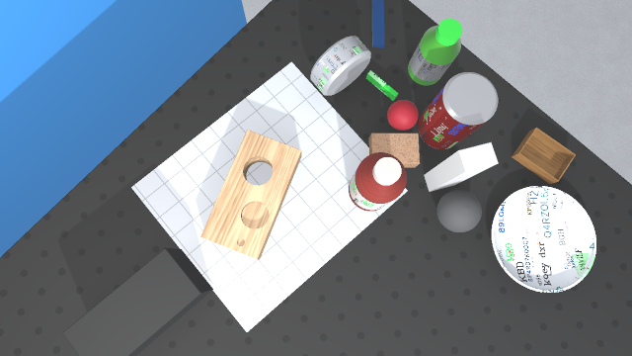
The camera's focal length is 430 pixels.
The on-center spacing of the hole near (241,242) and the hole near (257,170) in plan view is 9.6 cm.
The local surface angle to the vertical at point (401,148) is 90°.
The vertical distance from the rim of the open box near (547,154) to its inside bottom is 1.9 cm.
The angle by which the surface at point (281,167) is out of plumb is 90°.
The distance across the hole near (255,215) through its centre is 3.6 cm.
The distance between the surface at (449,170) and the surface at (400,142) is 9.8 cm.
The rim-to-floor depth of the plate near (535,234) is 1.3 cm.
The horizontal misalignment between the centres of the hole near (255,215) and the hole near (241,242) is 3.9 cm.
